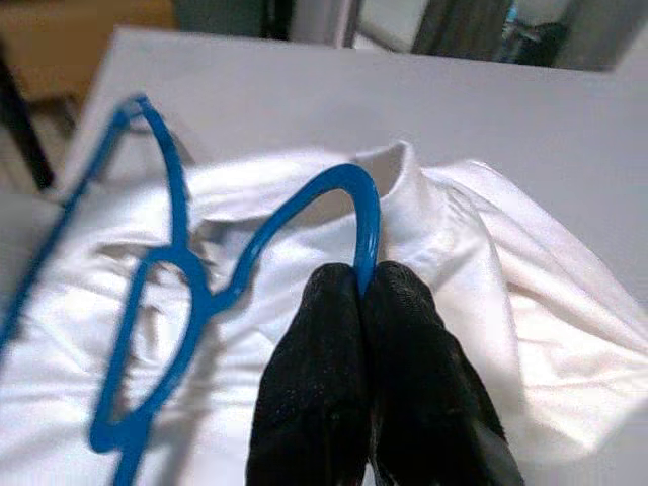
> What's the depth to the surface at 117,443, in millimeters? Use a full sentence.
The distance between the lens and the surface at 117,443 is 133 millimeters.
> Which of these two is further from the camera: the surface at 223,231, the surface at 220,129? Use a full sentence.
Ranking the surface at 223,231 and the surface at 220,129 by depth, the farther comes out as the surface at 220,129.
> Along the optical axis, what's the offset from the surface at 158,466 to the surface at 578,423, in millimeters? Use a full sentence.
The depth of the surface at 578,423 exceeds that of the surface at 158,466 by 29 millimeters.
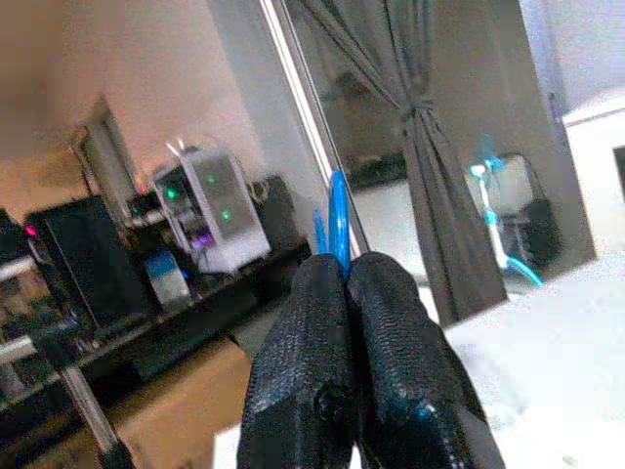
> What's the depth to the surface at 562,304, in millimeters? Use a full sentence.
The distance between the lens and the surface at 562,304 is 487 millimeters.
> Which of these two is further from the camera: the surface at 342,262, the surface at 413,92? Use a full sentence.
Ranking the surface at 342,262 and the surface at 413,92 by depth, the farther comes out as the surface at 413,92.
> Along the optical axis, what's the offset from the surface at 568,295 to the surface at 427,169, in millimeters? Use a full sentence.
The depth of the surface at 427,169 exceeds that of the surface at 568,295 by 698 millimeters.
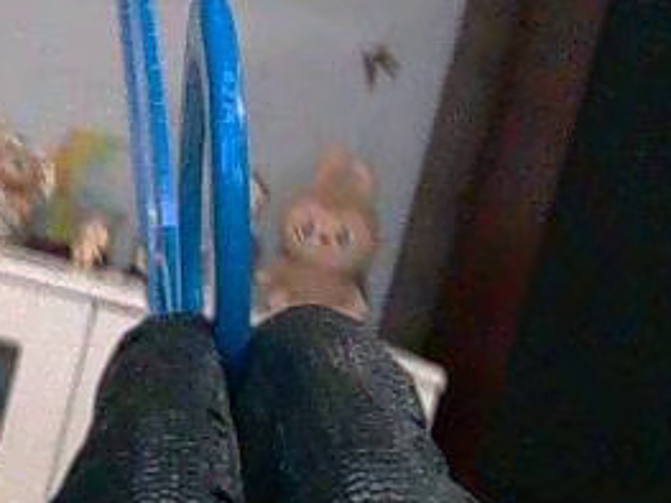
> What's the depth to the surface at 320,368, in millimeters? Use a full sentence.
The distance between the lens and the surface at 320,368 is 86 millimeters.
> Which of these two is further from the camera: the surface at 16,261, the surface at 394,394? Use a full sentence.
Ranking the surface at 16,261 and the surface at 394,394 by depth, the farther comes out as the surface at 16,261.
